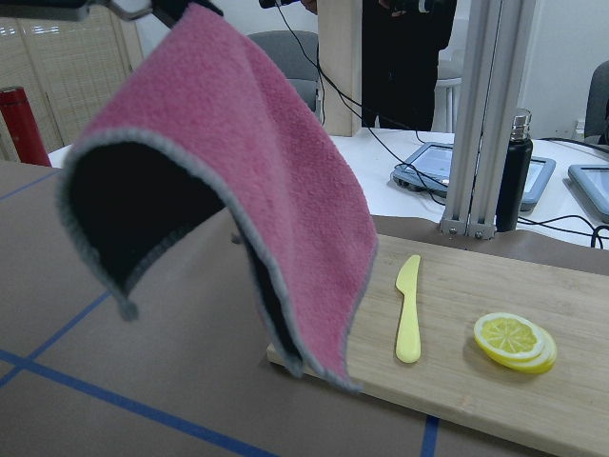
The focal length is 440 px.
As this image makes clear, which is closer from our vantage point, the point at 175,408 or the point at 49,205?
the point at 175,408

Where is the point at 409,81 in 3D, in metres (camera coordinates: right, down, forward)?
(0.377, -0.529, 1.598)

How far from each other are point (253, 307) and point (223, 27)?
36.2 cm

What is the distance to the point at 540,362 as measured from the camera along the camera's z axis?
376mm

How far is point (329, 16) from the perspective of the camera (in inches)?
45.69

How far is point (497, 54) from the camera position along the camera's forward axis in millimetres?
477

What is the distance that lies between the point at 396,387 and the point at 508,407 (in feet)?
0.297

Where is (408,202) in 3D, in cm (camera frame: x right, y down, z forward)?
(21.5, -5.2, 91.9)

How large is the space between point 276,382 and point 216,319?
4.54 inches

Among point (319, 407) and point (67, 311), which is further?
point (67, 311)

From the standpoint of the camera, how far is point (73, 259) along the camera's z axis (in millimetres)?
618

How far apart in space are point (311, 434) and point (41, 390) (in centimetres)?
26.6

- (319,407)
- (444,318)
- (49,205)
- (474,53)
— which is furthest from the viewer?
(49,205)

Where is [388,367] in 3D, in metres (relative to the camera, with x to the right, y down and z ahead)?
(0.075, 0.128, 0.400)

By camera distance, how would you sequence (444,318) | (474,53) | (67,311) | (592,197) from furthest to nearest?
(592,197), (67,311), (474,53), (444,318)

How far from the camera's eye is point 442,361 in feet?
1.322

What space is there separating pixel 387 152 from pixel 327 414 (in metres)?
0.878

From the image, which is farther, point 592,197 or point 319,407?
point 592,197

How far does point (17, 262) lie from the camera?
620 millimetres

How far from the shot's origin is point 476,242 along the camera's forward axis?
584 millimetres

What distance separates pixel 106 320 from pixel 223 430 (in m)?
0.215

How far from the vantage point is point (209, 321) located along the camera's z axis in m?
0.490

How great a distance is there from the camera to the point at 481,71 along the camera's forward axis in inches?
19.32
